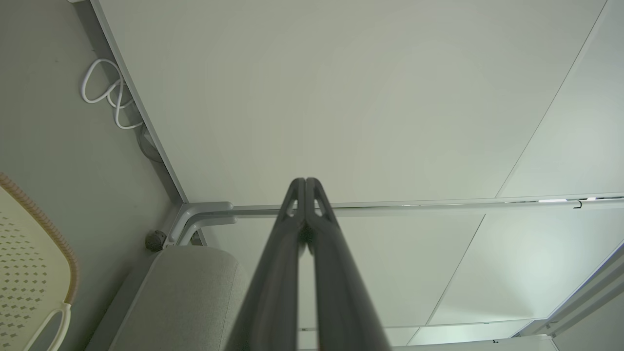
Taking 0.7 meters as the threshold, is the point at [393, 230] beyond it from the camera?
Yes
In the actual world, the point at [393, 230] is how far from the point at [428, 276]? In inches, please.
17.1
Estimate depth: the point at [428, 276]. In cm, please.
118.8
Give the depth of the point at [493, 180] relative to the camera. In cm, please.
84.0
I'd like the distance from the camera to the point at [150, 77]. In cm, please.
61.3
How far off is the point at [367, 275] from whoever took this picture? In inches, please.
46.3
